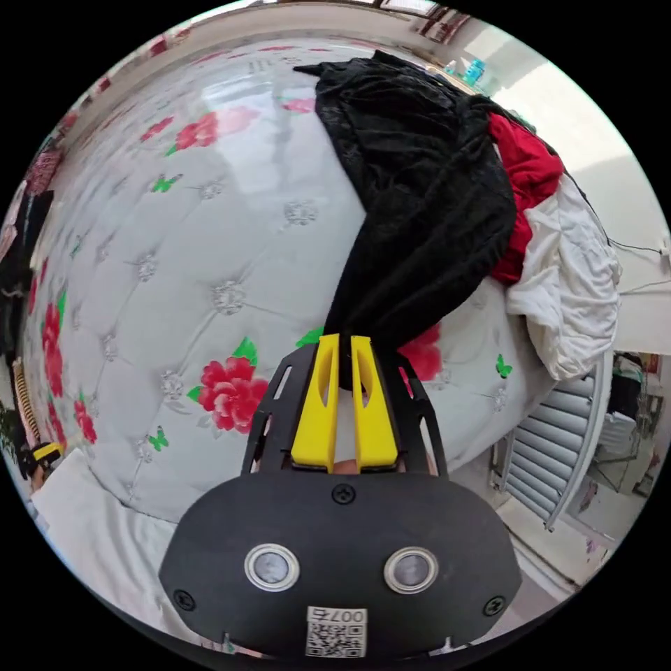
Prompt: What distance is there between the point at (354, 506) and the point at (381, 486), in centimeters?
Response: roughly 0.9 centimetres

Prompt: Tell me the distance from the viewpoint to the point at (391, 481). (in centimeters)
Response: roughly 4.5 centimetres

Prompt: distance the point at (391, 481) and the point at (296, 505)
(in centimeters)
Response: roughly 2.7 centimetres

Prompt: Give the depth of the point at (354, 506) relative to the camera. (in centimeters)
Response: roughly 4.0 centimetres

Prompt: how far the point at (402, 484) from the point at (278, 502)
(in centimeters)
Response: roughly 3.4 centimetres

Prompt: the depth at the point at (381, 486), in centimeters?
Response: roughly 4.4 centimetres

